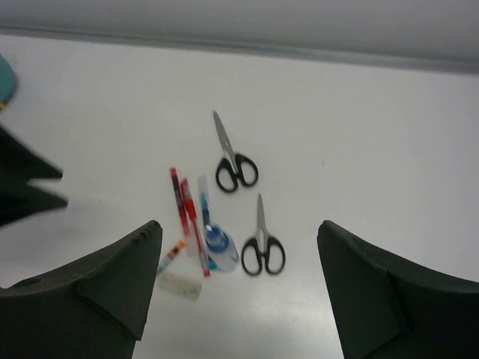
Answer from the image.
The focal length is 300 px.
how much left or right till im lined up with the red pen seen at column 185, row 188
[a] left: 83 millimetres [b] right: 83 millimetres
a
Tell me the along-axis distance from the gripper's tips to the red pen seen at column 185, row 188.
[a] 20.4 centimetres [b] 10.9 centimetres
a
